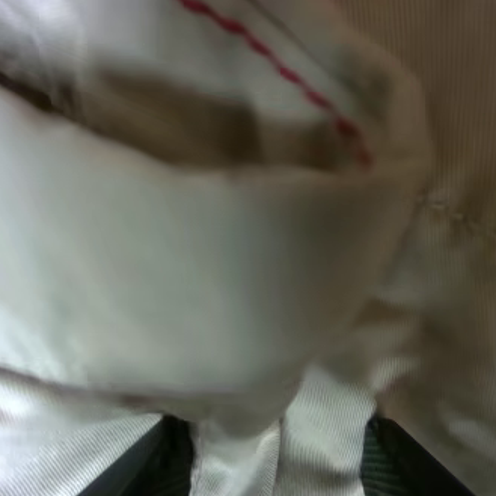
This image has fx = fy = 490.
Q: Depth of the cloth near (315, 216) from the viewer? Use mm. No need to be exact. Say it as you would aloud.
A: eighty-six millimetres
Q: Point the gripper at the cloth: going by the camera picture, up or down?
A: up
Q: In which direction and by how much should the end effector translate sideways to align with the cloth? Use mm. No need to be exact. Say it as you would aloud.
A: right by seven millimetres
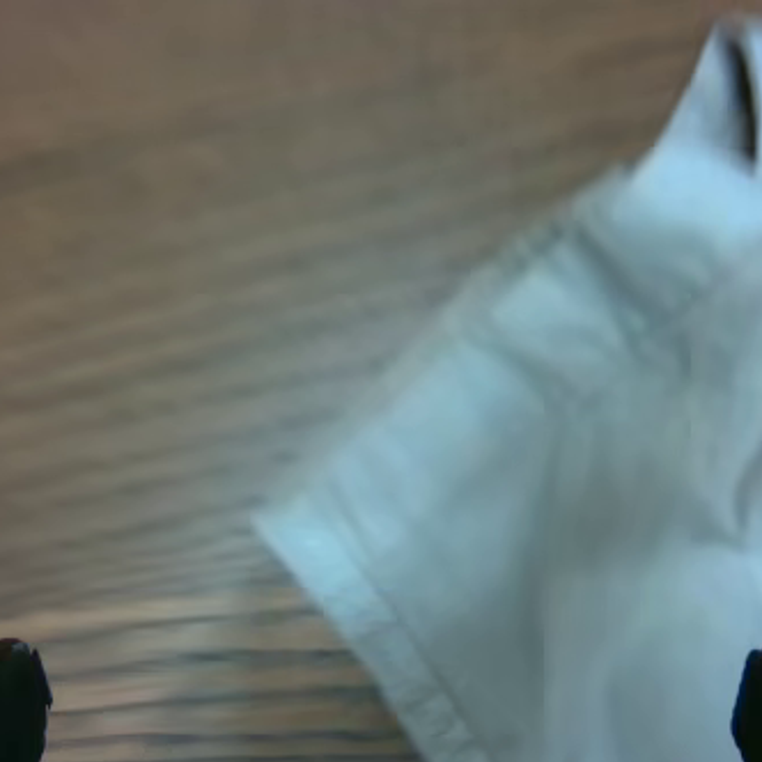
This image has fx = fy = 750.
Q: Depth of the cloth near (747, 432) from the viewer? Use mm. No need to be exact. Say it as you would aloud.
A: one hundred seventy-two millimetres
Q: In which direction and by how much should the end effector translate sideways to align with the cloth? Use mm. No need to be exact. Say it as you would aloud.
A: right by eighty-two millimetres
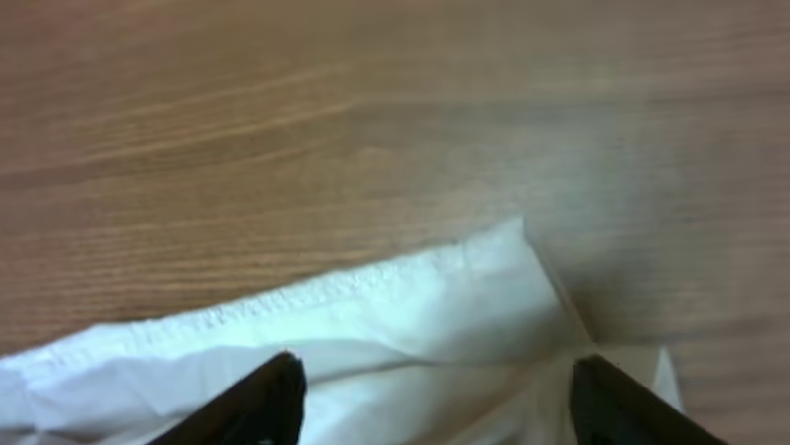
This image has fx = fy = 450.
Q: Depth of the cloth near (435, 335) from the viewer? Use mm. No need to be exact. Say it as you would aloud.
A: one hundred eighty-two millimetres
